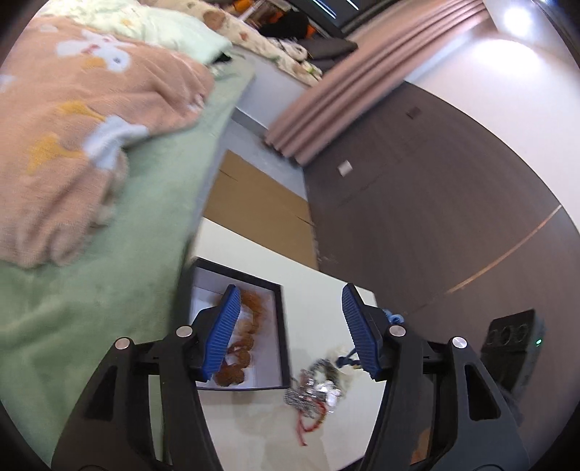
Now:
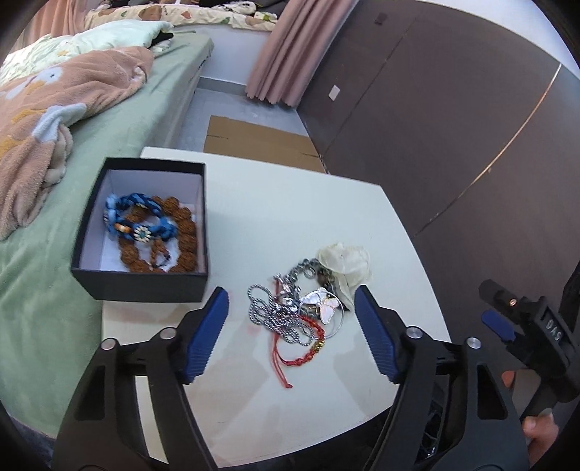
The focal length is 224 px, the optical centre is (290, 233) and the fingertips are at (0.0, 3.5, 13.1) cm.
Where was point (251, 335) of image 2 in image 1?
[284, 412]
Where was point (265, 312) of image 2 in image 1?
[294, 396]
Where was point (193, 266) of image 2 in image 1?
[247, 360]
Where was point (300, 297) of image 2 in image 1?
[315, 386]
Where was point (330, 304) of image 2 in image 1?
[333, 393]
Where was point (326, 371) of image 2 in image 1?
[326, 435]
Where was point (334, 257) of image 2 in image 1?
[339, 358]
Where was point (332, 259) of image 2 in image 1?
[337, 359]
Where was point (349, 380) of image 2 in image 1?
[339, 439]
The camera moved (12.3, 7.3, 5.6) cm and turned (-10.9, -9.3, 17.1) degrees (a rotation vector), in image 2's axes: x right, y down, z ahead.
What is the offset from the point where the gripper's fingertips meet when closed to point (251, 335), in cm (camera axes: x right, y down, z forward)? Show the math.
In image 1: (284, 412)
Lens distortion: too large to triangulate
Estimated depth: about 18.1 cm
Right of the camera: about -3.5 cm
Down from the camera: about 9.1 cm
From the fingertips = (right, down, depth) - fingertips = (-3.5, 9.1, 18.1) - (0.0, 3.5, 13.1) = (-3.5, 5.6, 5.0) cm
Between the fingers? no
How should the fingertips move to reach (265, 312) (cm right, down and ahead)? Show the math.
In image 1: (294, 396)
Lens distortion: too large to triangulate
Estimated depth: about 20.0 cm
Right of the camera: about -2.3 cm
Down from the camera: about 7.4 cm
From the fingertips = (right, down, depth) - fingertips = (-2.3, 7.4, 20.0) - (0.0, 3.5, 13.1) = (-2.3, 3.9, 6.9) cm
Between the fingers? no
